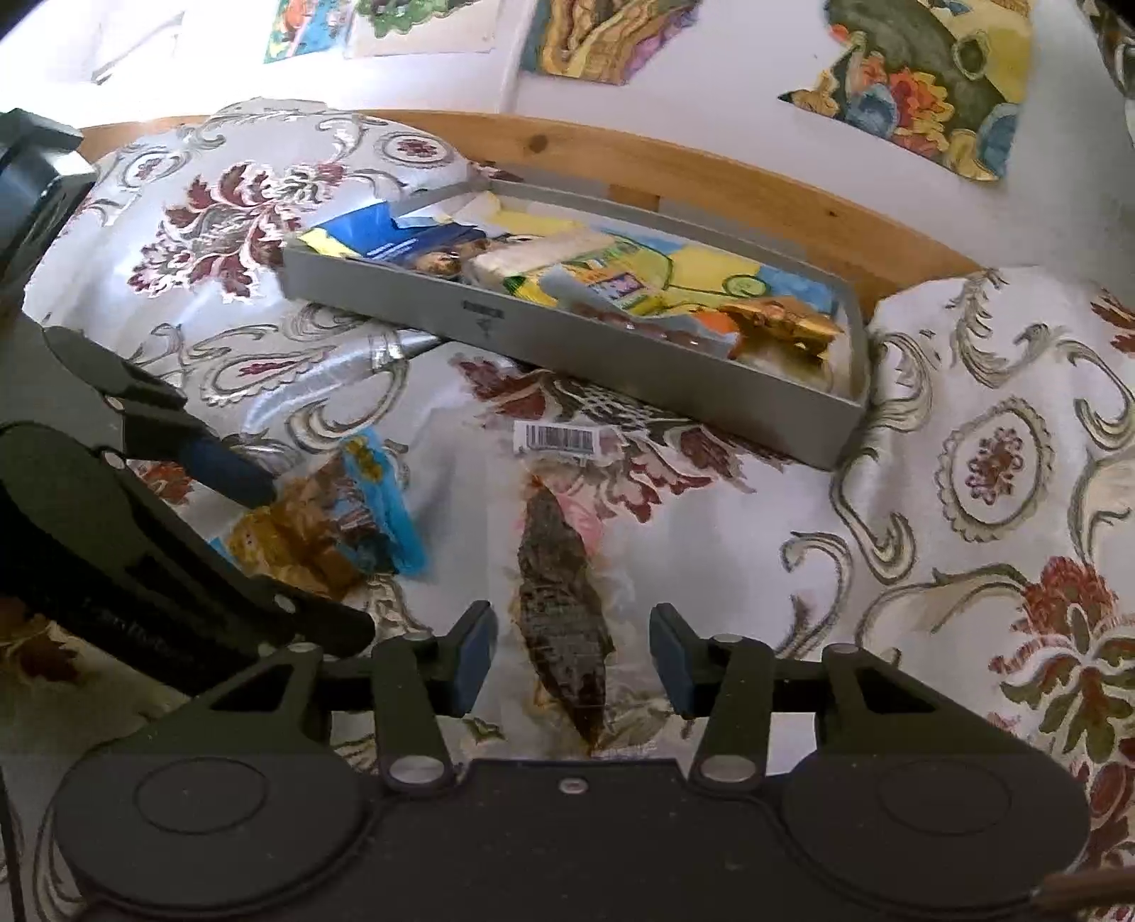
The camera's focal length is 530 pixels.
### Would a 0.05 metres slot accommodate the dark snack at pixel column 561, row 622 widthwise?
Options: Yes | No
Yes

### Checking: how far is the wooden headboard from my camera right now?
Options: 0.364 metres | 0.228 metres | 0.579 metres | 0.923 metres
0.364 metres

